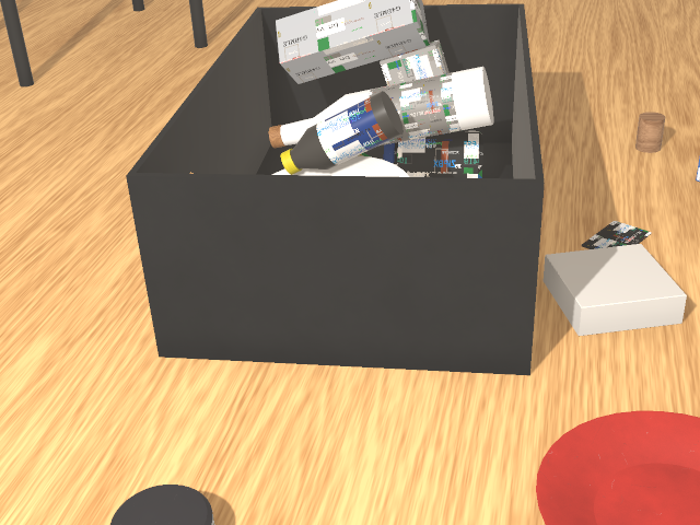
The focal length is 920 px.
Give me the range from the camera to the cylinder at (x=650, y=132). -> Approx. 1395 millimetres
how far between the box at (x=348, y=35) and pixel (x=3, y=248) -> Approx. 551 millimetres
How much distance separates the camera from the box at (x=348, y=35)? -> Approx. 1257 millimetres
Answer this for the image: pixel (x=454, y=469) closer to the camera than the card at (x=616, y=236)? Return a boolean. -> True
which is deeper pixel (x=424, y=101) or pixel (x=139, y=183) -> Pixel (x=424, y=101)
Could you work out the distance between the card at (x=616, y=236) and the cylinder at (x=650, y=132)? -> Approx. 280 millimetres
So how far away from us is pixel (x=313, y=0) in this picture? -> Approx. 2260 millimetres
